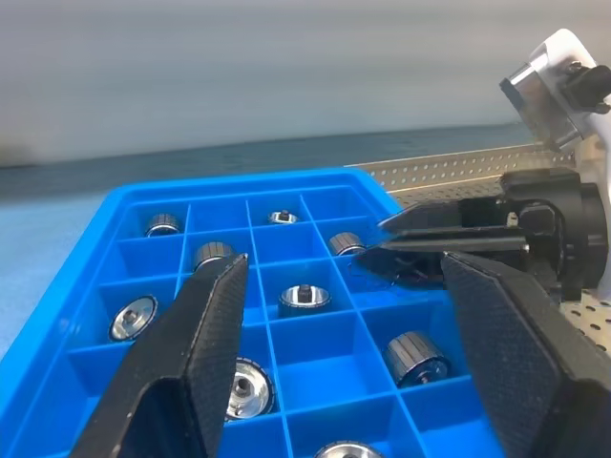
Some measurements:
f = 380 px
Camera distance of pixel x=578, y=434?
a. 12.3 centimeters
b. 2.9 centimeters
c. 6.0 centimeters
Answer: c
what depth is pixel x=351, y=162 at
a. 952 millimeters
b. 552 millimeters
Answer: b
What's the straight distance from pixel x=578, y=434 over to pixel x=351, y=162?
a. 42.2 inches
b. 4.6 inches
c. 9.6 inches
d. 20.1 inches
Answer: d
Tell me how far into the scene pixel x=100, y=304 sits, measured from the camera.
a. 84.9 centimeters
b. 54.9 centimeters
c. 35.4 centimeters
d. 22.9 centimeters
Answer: d
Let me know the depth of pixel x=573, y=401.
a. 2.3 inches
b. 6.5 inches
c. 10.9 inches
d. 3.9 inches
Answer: a
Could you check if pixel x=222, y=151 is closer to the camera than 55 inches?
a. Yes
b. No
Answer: a
